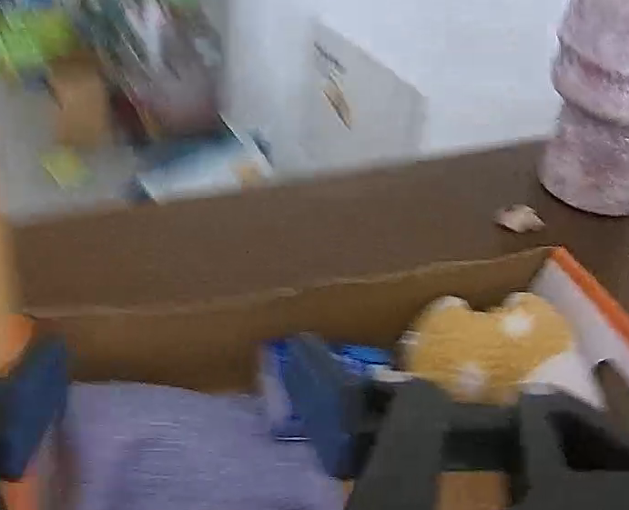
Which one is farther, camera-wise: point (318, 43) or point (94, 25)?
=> Point (94, 25)
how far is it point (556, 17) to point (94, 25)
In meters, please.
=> 1.904 m
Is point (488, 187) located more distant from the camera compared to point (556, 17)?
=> No
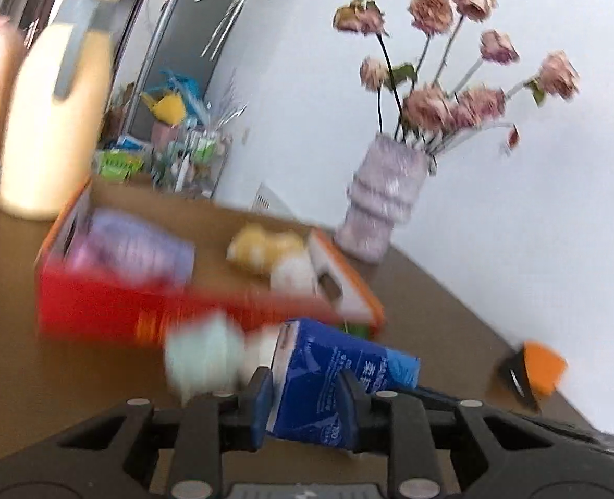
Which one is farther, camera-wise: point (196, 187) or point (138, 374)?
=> Point (196, 187)
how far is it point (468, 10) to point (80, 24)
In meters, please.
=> 0.553 m
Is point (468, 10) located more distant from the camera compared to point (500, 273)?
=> No
